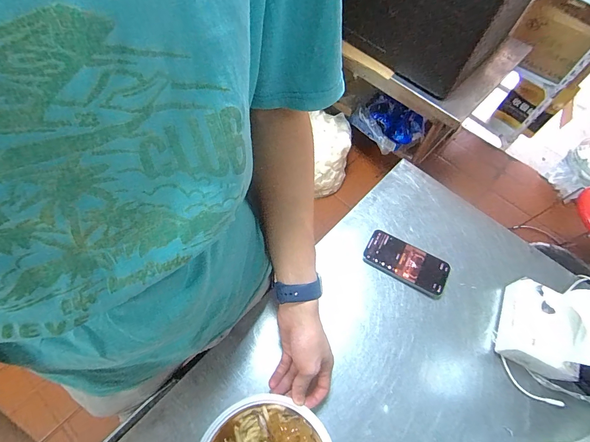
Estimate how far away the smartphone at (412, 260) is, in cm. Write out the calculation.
Opposite edges: (366, 244), (446, 284)
True size across the view ~ 15.4 cm
Size in pixels = sqrt((446 - 366)**2 + (284 - 244)**2) = 89 px
Focal length ~ 320 px
Distance = focal length * true size / size in pixels = 320 * 15.4 / 89 = 55.4 cm
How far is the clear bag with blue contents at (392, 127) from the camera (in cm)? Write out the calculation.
Opposite edges: (367, 101), (413, 143)
True size across the view ~ 29.1 cm
Size in pixels = sqrt((413 - 367)**2 + (143 - 101)**2) = 62 px
Distance = focal length * true size / size in pixels = 320 * 29.1 / 62 = 150.2 cm
